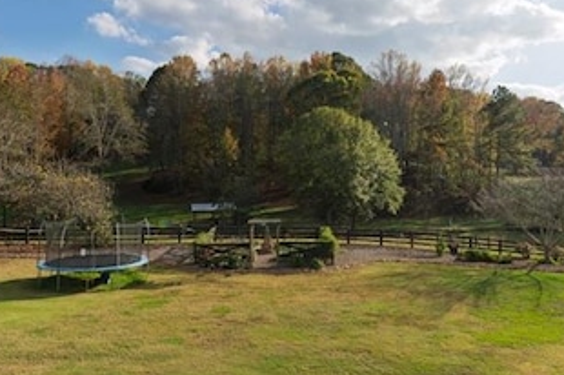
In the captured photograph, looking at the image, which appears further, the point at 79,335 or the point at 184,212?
the point at 184,212

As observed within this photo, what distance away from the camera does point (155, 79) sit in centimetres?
5304

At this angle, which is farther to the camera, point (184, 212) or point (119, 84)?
point (119, 84)

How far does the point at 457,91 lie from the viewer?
4203 centimetres

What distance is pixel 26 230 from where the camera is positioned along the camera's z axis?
2252 centimetres

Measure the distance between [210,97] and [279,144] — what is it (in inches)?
485

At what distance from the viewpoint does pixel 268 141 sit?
45.9 meters

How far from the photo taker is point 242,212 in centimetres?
3813

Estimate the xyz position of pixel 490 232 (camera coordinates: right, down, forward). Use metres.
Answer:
(15.14, 3.18, 33.91)

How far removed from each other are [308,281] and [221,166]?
27.0 metres

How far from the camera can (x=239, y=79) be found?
45.8 metres

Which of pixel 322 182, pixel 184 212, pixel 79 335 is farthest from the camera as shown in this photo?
pixel 184 212

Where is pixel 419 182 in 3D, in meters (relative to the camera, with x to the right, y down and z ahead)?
(11.76, -0.45, 39.91)

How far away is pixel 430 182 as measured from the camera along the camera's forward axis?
39.5 m

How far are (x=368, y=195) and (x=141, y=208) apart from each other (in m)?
22.0

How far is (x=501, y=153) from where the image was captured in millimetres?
41598

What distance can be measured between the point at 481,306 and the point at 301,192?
19.9 m

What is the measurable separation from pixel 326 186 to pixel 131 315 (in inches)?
756

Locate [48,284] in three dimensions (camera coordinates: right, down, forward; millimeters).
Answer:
(-7429, 3073, 15368)

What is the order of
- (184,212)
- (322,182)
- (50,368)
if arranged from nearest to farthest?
(50,368), (322,182), (184,212)

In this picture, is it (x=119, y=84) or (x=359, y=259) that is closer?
(x=359, y=259)

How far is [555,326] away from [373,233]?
13846 mm

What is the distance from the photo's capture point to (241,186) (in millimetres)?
38660
